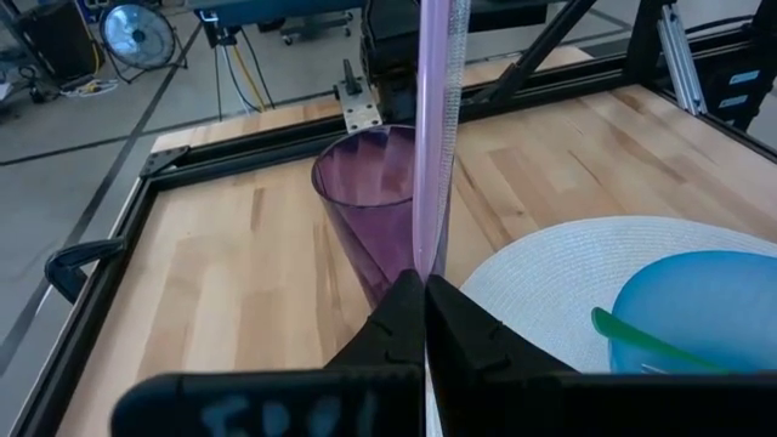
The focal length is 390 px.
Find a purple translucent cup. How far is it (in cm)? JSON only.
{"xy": [362, 168], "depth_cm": 28.6}
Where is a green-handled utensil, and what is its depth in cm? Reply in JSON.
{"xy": [613, 328], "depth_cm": 23.4}
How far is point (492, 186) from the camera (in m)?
0.46
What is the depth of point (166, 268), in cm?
42.9
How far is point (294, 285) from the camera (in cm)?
38.8
